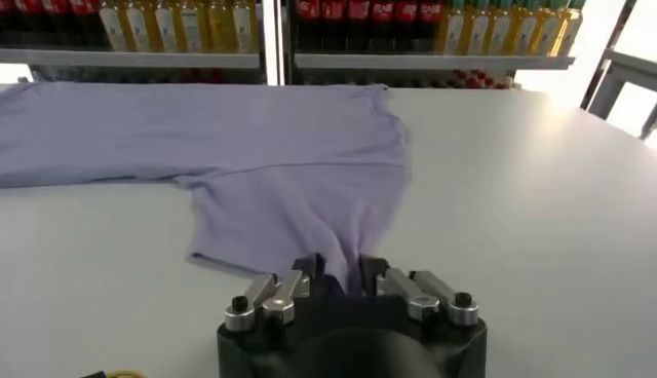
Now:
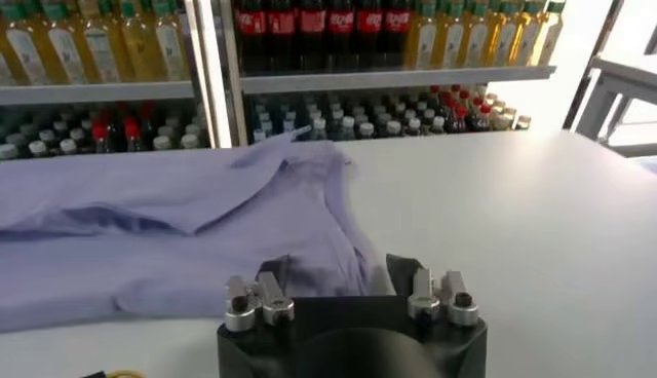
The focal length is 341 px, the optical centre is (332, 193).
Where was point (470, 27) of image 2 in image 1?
[495, 19]
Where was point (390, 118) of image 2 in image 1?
hidden
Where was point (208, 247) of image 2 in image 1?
[289, 128]
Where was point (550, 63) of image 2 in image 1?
[569, 54]
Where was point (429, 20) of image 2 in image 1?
[458, 11]
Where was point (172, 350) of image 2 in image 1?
[276, 160]
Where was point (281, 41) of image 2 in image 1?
[331, 25]
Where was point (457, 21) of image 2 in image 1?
[483, 13]
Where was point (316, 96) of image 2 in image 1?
[356, 76]
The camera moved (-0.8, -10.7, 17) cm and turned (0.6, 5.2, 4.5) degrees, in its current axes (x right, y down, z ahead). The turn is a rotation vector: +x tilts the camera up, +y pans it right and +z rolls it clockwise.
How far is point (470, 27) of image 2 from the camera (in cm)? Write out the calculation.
Match in image 1: (495, 19)
Lens distortion: small
Corrected for the turn = (495, 19) rotated by (-0.6, -5.2, -4.5) degrees = (445, 19)
Shift in x = 445 - 470 = -25 px
Pixels from centre = 445 - 332 = 113 px
Depth = (focal length × move right - pixels from centre × move ahead) / shift = (341 × (-0.8) - 113 × 17) / (-25) = (-272.8 - 1921) / (-25) = -2193.8 / (-25) = 87.8 cm
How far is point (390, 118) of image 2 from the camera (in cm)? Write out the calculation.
Match in image 1: hidden, so can't triangulate
Estimated depth ≈ 100.4 cm
